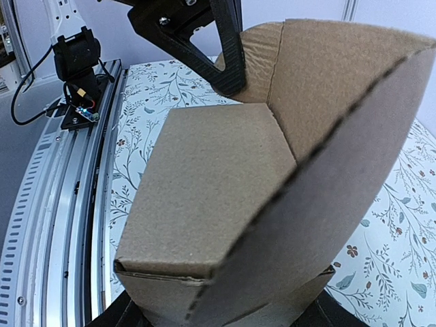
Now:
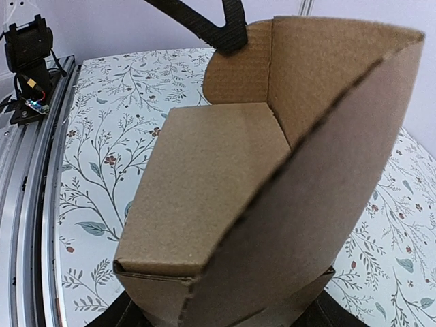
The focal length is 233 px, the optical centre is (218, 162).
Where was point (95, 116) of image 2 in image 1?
[143, 126]
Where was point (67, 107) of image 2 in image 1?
[116, 114]
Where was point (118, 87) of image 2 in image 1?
[165, 96]
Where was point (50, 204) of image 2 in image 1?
[100, 207]
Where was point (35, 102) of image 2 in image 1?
[85, 109]
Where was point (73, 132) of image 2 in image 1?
[123, 141]
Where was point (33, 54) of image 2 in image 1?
[82, 64]
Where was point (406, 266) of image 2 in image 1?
[419, 290]
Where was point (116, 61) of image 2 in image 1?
[162, 68]
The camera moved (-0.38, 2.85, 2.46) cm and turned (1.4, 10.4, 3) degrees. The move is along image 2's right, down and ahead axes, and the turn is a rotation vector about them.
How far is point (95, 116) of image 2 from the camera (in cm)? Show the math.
Same point in image 1: (143, 126)
Lens distortion: too large to triangulate
Depth by eye: about 32.4 cm
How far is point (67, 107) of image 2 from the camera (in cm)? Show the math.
Same point in image 1: (116, 114)
Lens distortion: too large to triangulate
Depth by eye: about 33.5 cm
